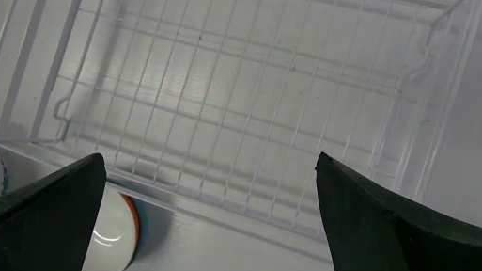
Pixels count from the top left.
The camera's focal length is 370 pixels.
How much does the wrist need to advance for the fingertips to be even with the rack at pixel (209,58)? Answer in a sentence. The axial distance from the jaws to the rack at pixel (209,58) is 26.5 cm.
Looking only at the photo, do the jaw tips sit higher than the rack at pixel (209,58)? No.
